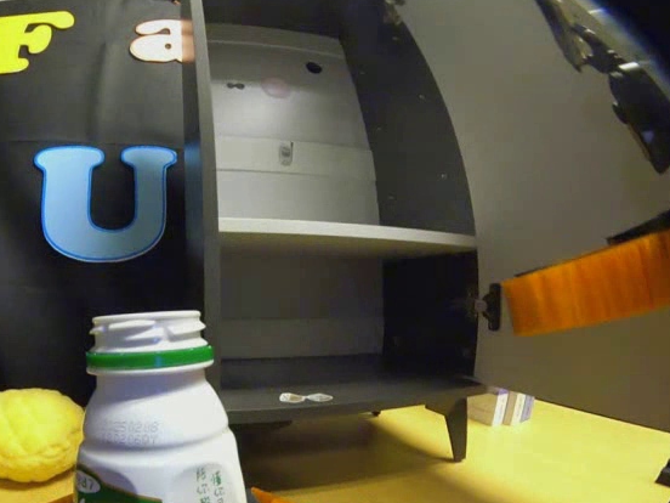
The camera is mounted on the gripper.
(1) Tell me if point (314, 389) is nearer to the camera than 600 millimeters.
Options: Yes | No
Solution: Yes
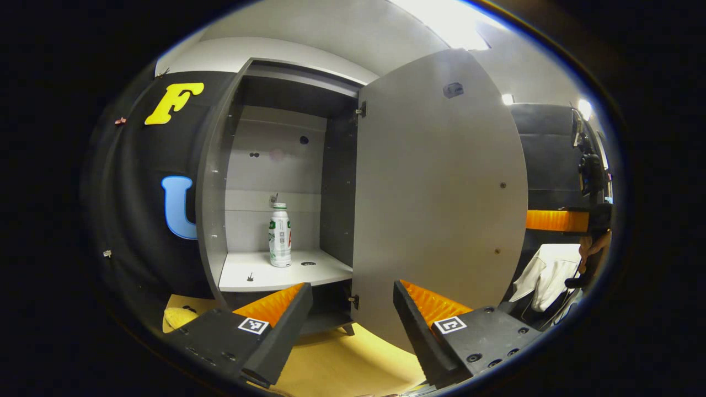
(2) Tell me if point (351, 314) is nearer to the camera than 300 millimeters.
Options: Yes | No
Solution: No
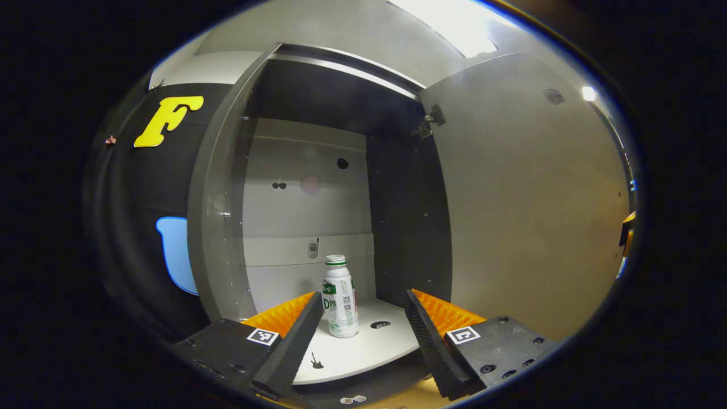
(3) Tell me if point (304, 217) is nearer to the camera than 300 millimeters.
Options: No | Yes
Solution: No
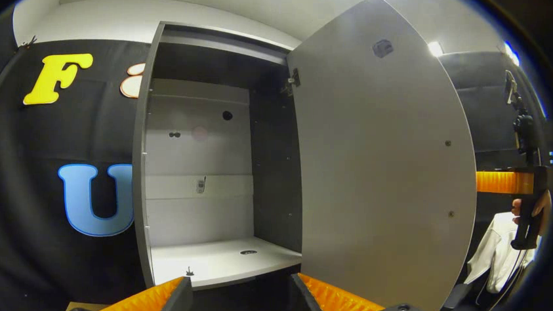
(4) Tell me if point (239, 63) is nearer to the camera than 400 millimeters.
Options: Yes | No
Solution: No
